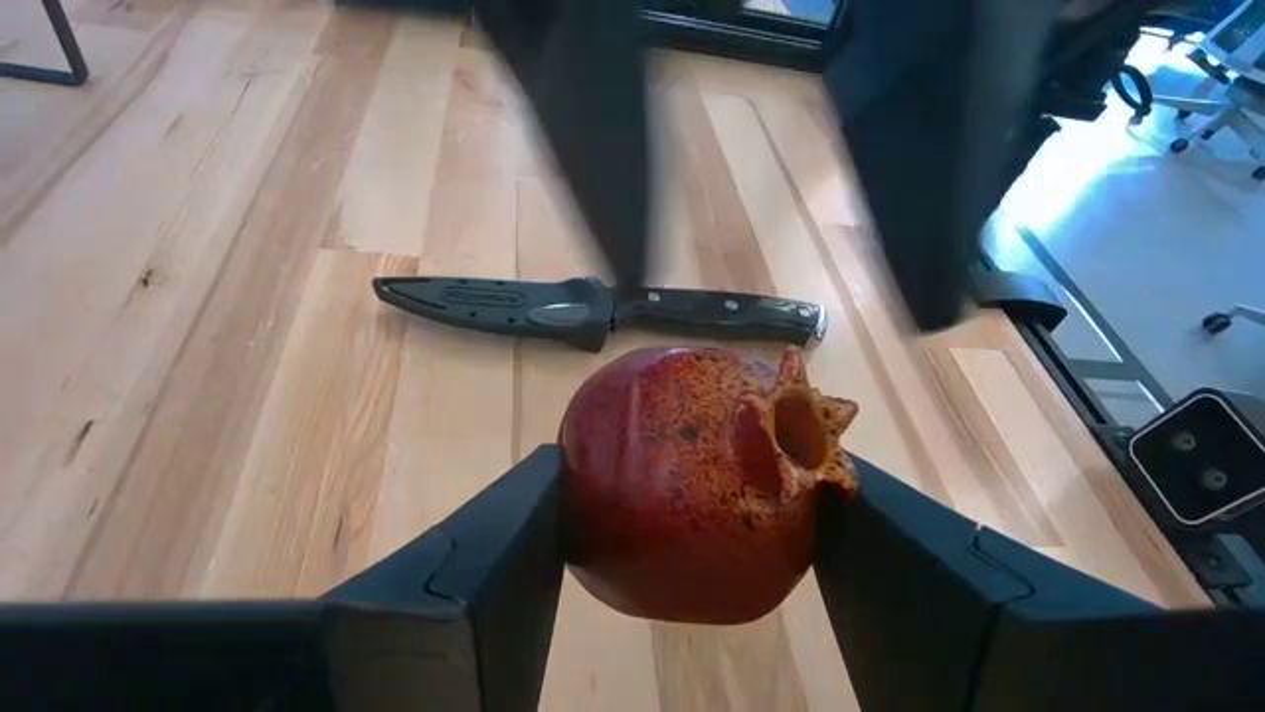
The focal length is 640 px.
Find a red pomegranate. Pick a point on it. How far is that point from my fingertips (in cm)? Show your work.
Where the fingertips would meet: pixel (696, 475), depth ≈ 11.0 cm
Red pomegranate: pixel (692, 485), depth ≈ 8.6 cm
Ahead = object depth - fingertip depth = 8.6 - 11.0 = -2.4 cm
Right of the fingertips ≈ -0.3 cm
Down from the fingertips ≈ -0.3 cm
Straight-line distance = sqrt(ahead^2 + right^2 + down^2) = sqrt((-2.4)^2 + (-0.3)^2 + (-0.3)^2) = 2.4 cm
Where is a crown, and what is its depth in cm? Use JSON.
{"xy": [809, 424], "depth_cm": 9.2}
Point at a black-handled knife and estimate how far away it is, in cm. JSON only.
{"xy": [595, 305], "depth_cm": 27.2}
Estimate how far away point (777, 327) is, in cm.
29.6
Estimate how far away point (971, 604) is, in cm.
6.1
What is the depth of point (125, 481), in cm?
19.7
